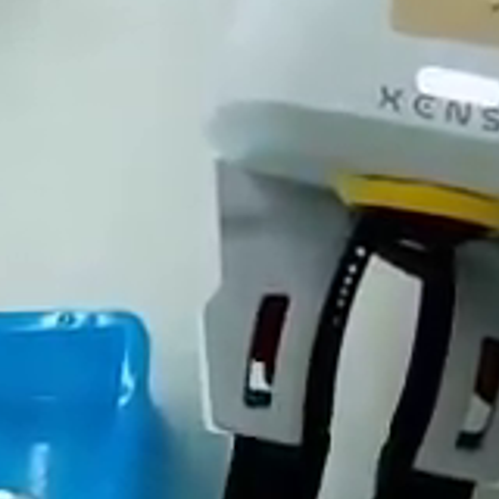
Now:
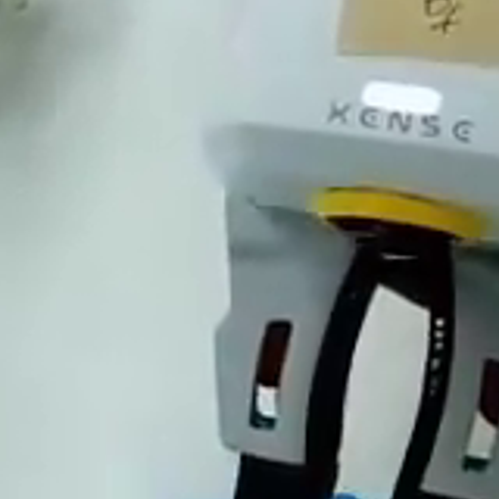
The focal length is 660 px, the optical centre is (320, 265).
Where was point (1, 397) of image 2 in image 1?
out of view
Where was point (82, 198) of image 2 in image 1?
out of view
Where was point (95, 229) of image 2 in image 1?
out of view
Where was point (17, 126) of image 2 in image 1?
out of view
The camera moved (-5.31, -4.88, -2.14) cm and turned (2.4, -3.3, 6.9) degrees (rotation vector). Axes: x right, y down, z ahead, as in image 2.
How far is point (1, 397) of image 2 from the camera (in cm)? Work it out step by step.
In image 1: out of view, so can't triangulate
Depth by eye ≈ 33.4 cm
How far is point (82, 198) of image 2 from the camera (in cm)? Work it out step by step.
In image 1: out of view, so can't triangulate
Depth by eye ≈ 43.6 cm
